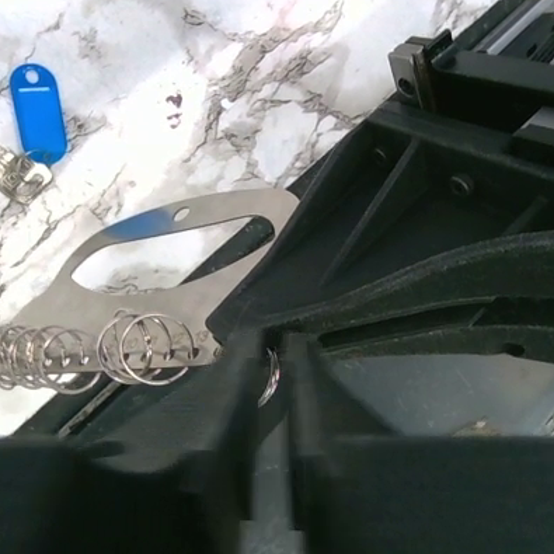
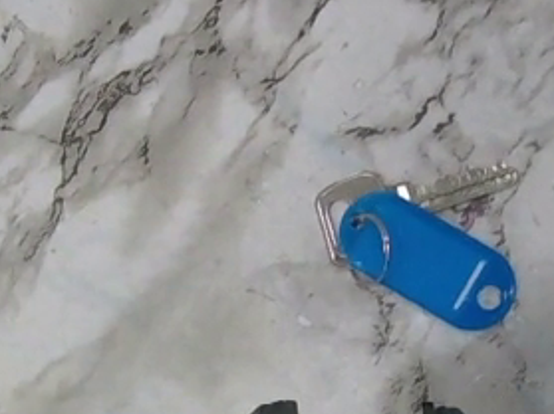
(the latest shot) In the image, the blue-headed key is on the right.
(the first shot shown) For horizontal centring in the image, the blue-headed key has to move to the right.
